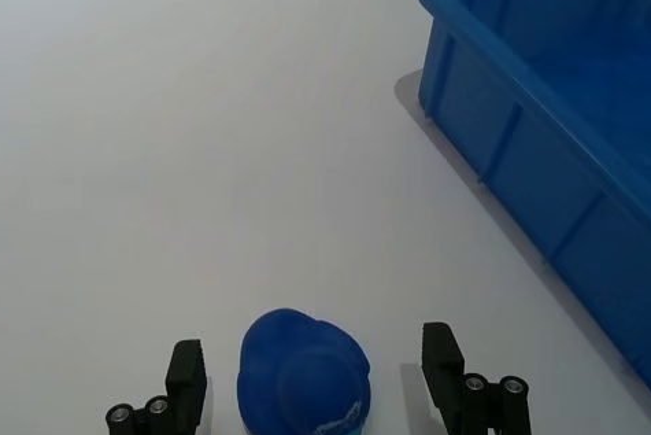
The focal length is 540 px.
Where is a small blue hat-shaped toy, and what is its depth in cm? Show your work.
Pixel: (304, 386)
Edge pixels: (237, 384), (369, 384)
Apparent span = 369 - 237 = 132 px
Actual span ≈ 4.4 cm
Distance = focal length * actual span / apparent span = 540 * 4.4 / 132 = 18.0 cm
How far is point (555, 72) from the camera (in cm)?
29.7
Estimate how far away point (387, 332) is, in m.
0.214
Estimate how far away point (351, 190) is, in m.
0.256
